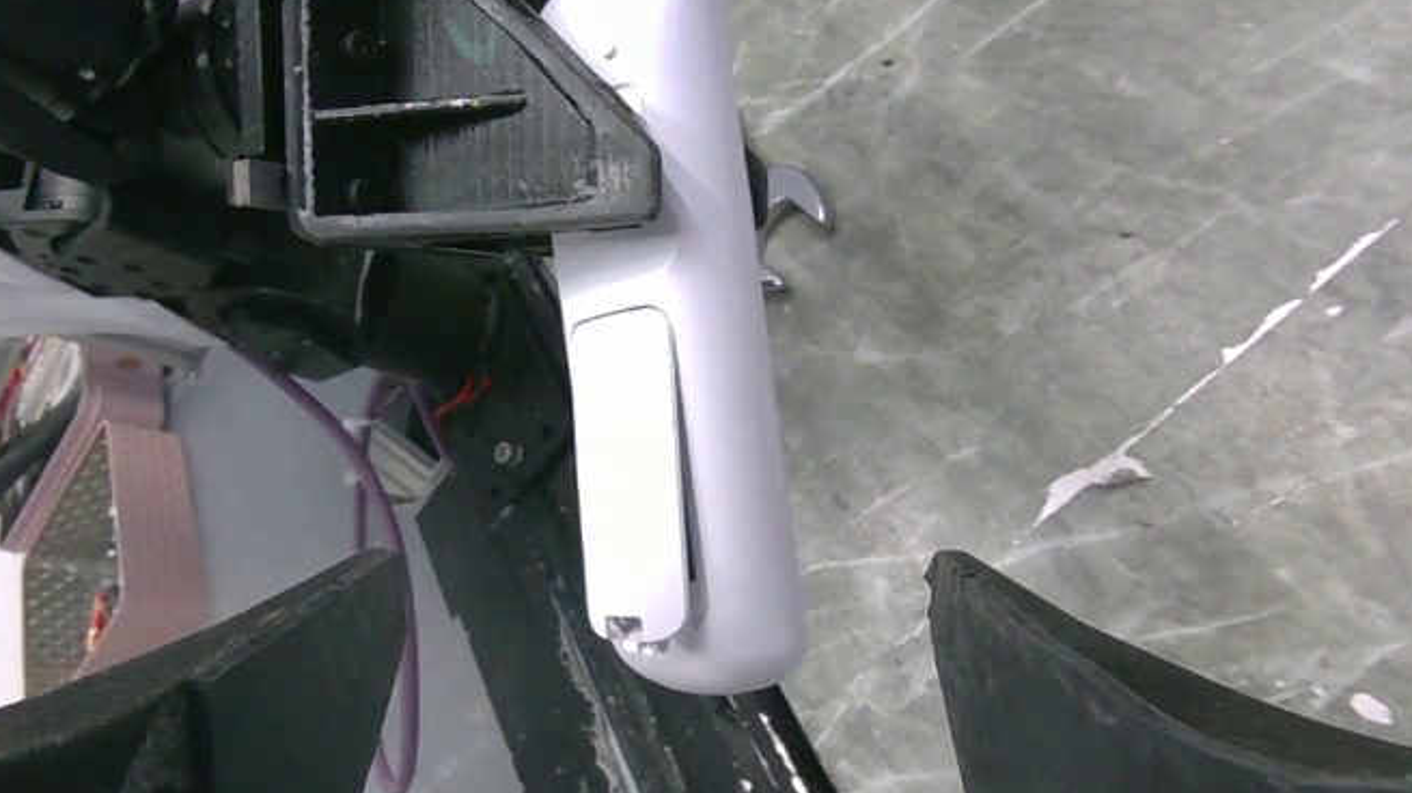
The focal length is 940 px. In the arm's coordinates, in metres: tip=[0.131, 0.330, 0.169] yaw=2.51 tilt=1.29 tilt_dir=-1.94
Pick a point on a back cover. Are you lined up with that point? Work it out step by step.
Back cover: at (630, 466)
Spot straight below the gripper: (761, 589)
Error right in the image ≈ -0.017 m
Error up in the image ≈ 0.022 m
Image right, in the arm's axes = (cos(yaw), sin(yaw)) = (cos(2.51), sin(2.51)) = (-0.807, 0.590)
Image up, in the arm's axes = (-sin(yaw), cos(yaw)) = (-0.590, -0.807)
Move = error right × image right + error up × image up = -0.017 × (-0.807, 0.590) + 0.022 × (-0.590, -0.807) = (0.001, -0.028) m
New position = tip + move = (0.131, 0.330) + (0.001, -0.028) = (0.132, 0.302) m
Distance to move = √(0.001² + (-0.028)²) = 0.028 m
Lined up (within 0.02 m)? 0.028 ≥ 0.02, so no
